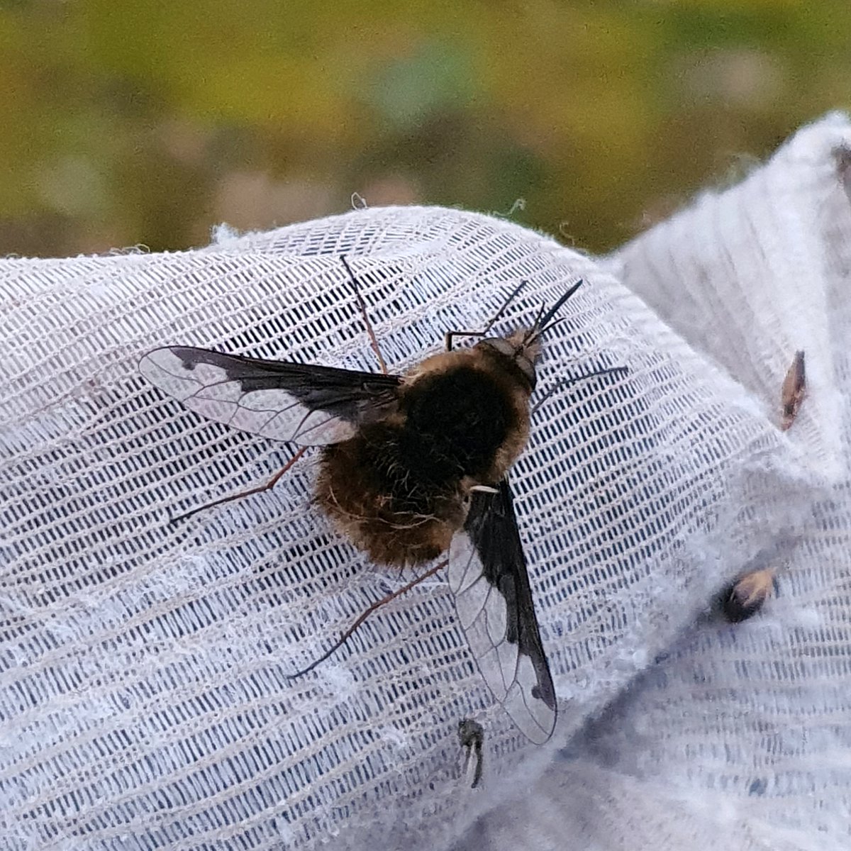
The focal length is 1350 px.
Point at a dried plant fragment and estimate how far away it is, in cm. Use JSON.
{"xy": [793, 391], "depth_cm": 6.4}
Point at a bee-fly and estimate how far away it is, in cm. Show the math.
Location: (409, 472)
Edges: (171, 346), (556, 710)
Span in the image = √((556 - 171)² + (710 - 346)²) = 530 px
Real span ≈ 2.1 cm
Distance = focal length × real span / span in the image = 1350 × 2.1 / 530 = 5.3 cm
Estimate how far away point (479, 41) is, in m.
0.086
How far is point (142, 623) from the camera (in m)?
0.055
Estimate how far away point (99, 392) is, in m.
0.056
